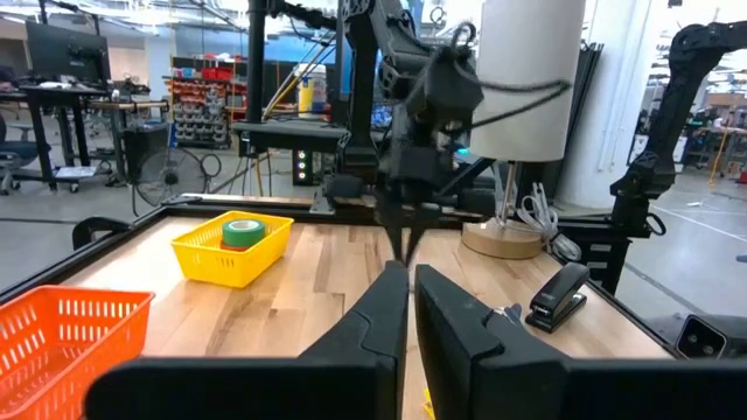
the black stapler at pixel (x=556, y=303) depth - 424 millimeters.
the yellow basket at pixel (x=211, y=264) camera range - 471 millimeters.
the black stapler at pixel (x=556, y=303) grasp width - 47 millimeters.
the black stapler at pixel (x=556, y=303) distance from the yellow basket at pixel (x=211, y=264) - 413 millimeters.
